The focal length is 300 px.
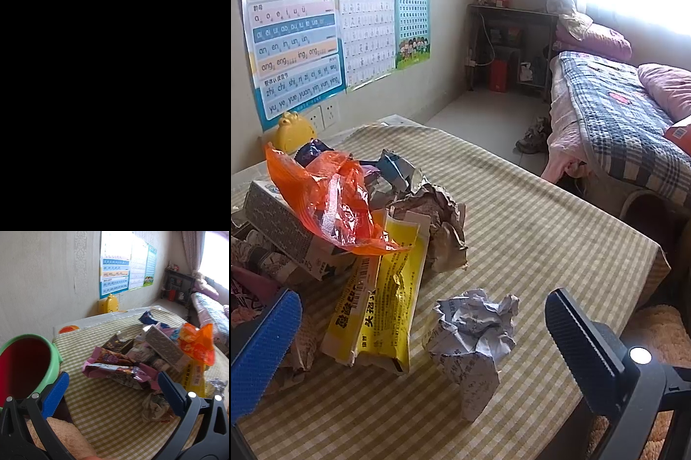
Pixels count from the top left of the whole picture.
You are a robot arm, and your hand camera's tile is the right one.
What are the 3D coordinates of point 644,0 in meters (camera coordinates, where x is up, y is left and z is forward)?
(1.822, -1.608, 1.595)

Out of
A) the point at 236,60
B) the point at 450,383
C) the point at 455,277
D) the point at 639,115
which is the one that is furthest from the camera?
the point at 639,115

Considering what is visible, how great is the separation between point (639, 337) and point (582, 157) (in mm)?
289

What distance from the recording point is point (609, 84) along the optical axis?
872mm

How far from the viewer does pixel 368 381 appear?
0.193 m

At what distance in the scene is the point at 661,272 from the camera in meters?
0.337

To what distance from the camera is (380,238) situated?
7.48 inches

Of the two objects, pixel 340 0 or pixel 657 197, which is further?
pixel 340 0

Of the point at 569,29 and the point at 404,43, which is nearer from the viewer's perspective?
the point at 404,43

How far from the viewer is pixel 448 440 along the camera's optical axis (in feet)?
0.544

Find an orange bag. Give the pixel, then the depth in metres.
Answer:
(335, 196), 0.170 metres

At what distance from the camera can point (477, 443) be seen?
0.165 m

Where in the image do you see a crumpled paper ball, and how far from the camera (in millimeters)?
(471,334), 186 millimeters

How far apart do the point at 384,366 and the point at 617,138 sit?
478 millimetres

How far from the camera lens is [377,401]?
183 millimetres

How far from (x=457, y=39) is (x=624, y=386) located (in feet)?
7.309

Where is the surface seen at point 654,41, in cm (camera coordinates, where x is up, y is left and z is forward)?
(151.4, -169.8, 176.9)

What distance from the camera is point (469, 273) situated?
282 mm

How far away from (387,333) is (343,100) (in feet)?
3.218

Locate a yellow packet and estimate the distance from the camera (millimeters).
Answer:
(384, 305), 202 millimeters
